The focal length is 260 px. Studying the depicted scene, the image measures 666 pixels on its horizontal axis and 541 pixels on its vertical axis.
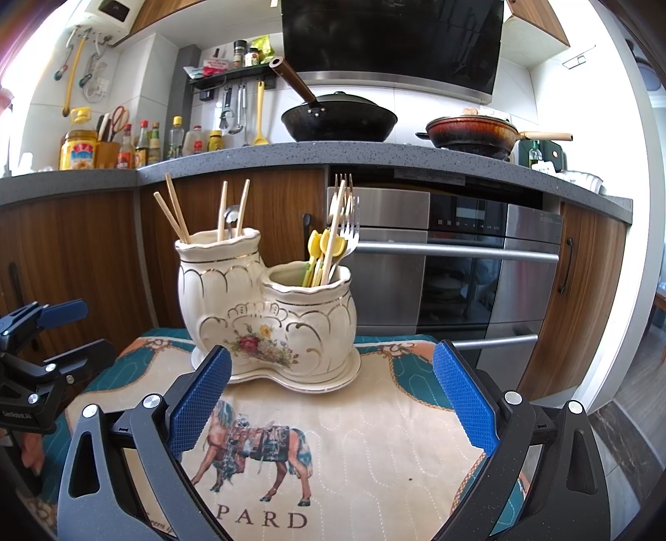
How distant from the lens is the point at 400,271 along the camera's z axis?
50.7 cm

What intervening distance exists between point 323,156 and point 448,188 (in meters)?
0.330

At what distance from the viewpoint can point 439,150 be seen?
405mm

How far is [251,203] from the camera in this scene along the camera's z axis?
0.478 meters

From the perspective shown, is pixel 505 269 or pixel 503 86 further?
pixel 503 86

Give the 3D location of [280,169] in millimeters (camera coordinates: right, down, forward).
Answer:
(-102, -202, 458)

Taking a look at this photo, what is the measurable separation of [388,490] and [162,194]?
2.132ft

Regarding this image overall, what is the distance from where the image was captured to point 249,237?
0.208 metres

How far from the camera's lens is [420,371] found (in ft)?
0.864

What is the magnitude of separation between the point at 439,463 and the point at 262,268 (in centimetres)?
22.7

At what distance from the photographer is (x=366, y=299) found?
529mm

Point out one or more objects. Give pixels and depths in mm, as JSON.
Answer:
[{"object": "silver fork", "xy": [349, 227], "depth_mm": 264}, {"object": "painted flower spray", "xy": [262, 345], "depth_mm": 214}, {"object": "metal spoon", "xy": [231, 219], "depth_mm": 256}]

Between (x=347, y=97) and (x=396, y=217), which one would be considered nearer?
(x=396, y=217)

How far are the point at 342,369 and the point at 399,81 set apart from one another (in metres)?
1.079

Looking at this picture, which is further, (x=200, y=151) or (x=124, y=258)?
(x=200, y=151)

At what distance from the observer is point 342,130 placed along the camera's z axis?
0.619 metres

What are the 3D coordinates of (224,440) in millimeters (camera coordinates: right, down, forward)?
(-92, 139, 170)

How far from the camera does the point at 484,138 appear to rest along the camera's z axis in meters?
0.573
